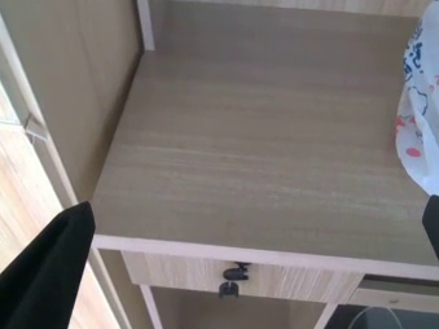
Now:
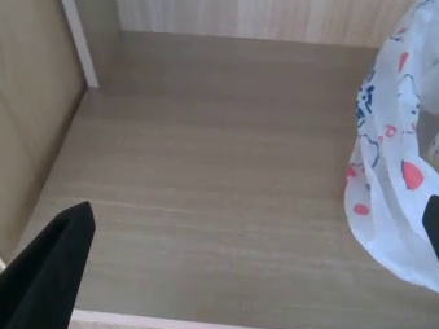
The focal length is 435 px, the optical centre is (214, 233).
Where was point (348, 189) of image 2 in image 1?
[399, 137]
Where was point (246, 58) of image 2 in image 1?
[290, 26]
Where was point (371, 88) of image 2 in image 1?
[419, 45]
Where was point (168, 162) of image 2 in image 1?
[227, 116]
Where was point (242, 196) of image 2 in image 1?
[298, 145]
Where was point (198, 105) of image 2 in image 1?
[249, 67]
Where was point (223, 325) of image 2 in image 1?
[292, 253]
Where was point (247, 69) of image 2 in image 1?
[292, 35]
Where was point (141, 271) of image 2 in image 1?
[213, 208]
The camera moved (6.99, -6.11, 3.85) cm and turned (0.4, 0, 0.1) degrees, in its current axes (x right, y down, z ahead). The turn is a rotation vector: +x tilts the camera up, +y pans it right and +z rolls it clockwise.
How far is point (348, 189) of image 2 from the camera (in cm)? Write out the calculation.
In image 1: (399, 137)
Lens distortion: small
Without the rotation = (399, 137) rotated by (-0.4, 0, -0.1) degrees = (399, 140)
Shift in x = 399 − 348 = 51 px
Pixels from centre = 399 − 214 = 185 px
Depth = (focal length × move right − pixels from centre × move ahead) ÷ shift = (435 × 6.99 − 185 × 3.85) ÷ 51 = (3040.65 − 712.25) ÷ 51 = 2328.4 ÷ 51 = 45.7 cm
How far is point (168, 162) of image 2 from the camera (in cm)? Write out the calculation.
In image 1: (227, 116)
Lens distortion: small
Without the rotation = (227, 116) rotated by (-0.4, 0, -0.1) degrees = (227, 119)
Shift in x = 227 − 168 = 59 px
Pixels from centre = 227 − 214 = 13 px
Depth = (focal length × move right − pixels from centre × move ahead) ÷ shift = (435 × 6.99 − 13 × 3.85) ÷ 59 = (3040.65 − 50.05) ÷ 59 = 2990.6 ÷ 59 = 50.7 cm
